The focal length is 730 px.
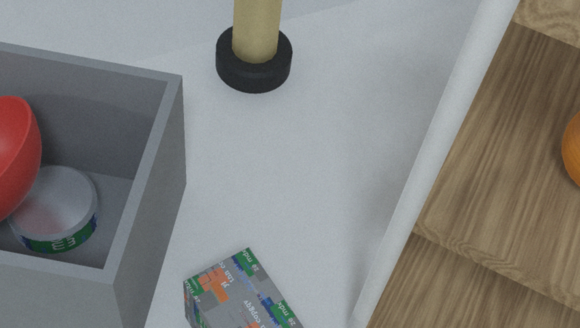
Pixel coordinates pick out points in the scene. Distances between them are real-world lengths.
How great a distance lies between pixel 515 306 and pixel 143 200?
0.37 metres

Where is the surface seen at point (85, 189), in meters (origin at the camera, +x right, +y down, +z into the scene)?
(-0.197, 0.025, 0.701)

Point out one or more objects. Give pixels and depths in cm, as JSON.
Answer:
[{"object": "can", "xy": [57, 211], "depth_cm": 68.5}]

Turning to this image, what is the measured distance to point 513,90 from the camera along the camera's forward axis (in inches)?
22.78

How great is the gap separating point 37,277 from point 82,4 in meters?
1.47

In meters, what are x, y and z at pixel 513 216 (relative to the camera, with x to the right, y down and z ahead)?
(0.157, 0.037, 0.510)

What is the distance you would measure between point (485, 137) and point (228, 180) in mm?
310

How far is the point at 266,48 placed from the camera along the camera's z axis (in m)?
0.81

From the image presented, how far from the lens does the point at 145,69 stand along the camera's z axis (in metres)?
0.62

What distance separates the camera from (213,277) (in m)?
0.62

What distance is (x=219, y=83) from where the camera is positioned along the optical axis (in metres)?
0.85

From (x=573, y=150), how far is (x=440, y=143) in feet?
0.43

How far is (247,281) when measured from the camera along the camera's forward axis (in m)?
0.62

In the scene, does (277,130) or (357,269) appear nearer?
(357,269)

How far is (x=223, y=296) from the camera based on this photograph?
0.61 meters

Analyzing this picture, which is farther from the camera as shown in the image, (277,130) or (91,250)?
(277,130)

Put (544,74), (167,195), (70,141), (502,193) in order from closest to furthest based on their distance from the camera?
(502,193), (544,74), (167,195), (70,141)

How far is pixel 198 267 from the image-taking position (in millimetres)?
709
